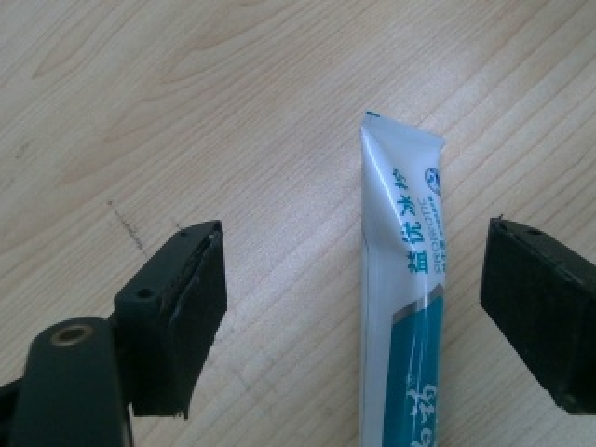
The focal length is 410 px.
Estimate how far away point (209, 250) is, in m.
0.092
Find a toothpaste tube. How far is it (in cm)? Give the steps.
Location: (405, 252)
Endpoints: (364, 279), (445, 279)
Apparent span = 445 - 364 = 81 px
Actual span: about 3.0 cm
Distance = focal length * actual span / apparent span = 410 * 3.0 / 81 = 15.2 cm
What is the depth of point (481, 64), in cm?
17.3
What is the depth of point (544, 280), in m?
0.079
